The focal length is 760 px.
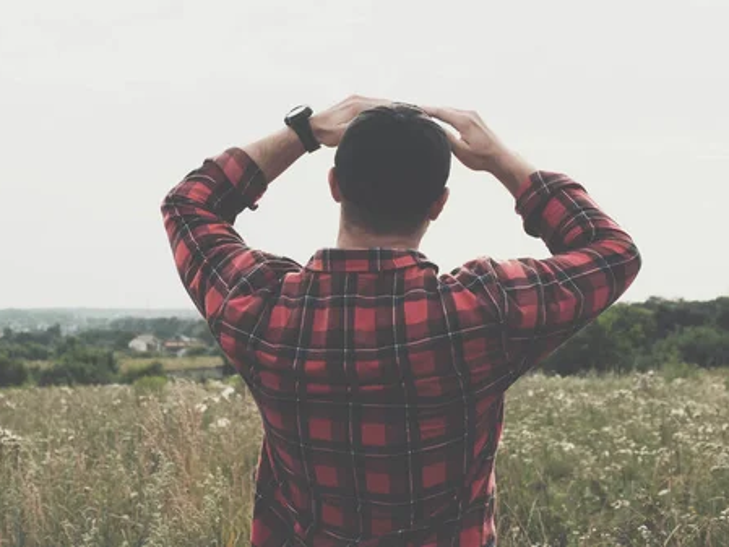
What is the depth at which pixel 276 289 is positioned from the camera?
1.58m

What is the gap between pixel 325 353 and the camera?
4.85 ft

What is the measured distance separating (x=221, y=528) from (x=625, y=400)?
17.1ft

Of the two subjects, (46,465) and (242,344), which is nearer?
(242,344)

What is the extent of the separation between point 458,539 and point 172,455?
13.0 feet

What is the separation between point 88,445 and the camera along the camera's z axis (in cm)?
577

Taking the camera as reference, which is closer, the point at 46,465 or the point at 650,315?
the point at 46,465

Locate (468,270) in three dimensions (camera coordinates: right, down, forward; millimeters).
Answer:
(209, -7, 1533)

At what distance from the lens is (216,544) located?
368 centimetres

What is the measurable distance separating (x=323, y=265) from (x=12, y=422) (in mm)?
6896

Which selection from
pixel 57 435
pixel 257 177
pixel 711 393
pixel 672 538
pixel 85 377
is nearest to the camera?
pixel 257 177

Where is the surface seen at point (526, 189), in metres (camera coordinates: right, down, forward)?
(0.35, -0.18, 1.66)

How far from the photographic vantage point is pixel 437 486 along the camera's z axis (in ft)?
5.14

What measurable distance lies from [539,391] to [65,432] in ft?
18.5

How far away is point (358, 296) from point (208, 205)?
0.46 m

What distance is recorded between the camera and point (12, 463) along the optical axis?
5056mm

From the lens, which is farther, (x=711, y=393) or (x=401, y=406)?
(x=711, y=393)

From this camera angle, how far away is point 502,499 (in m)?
4.49

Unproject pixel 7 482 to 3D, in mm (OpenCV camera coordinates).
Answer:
(-2230, 1307, 4669)

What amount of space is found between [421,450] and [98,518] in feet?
9.68

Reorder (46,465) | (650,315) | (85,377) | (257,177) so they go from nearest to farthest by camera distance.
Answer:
1. (257,177)
2. (46,465)
3. (650,315)
4. (85,377)

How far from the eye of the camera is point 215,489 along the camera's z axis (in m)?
3.95

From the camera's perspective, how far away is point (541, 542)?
12.8 feet
